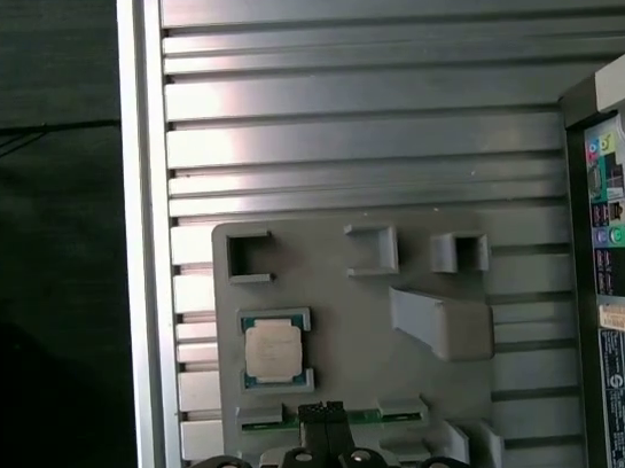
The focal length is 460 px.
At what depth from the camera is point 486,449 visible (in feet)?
1.121

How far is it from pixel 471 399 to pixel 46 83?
4.396 feet

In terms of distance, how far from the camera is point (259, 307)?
14.35 inches

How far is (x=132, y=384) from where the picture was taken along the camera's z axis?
118.3 centimetres

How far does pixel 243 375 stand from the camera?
0.348 metres

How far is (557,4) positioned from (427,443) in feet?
1.258

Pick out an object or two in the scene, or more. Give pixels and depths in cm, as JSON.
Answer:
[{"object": "narrow green circuit strip", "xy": [389, 415], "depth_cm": 34.6}, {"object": "cpu", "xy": [275, 349], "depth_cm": 34.8}]

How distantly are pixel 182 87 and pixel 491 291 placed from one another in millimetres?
308

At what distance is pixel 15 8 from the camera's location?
1242 millimetres

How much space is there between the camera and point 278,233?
370 millimetres

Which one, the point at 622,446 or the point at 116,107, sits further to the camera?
the point at 116,107

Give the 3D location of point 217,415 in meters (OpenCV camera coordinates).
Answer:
(-0.078, 0.149, 0.365)

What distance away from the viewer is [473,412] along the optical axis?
1.208ft

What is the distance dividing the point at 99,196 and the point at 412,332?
43.97 inches

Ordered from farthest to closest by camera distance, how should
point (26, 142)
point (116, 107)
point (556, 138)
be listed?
point (116, 107) > point (26, 142) > point (556, 138)

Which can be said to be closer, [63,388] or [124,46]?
[124,46]

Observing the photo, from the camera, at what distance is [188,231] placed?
373mm

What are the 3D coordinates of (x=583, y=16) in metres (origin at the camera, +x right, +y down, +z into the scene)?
(0.231, -0.185, 0.399)
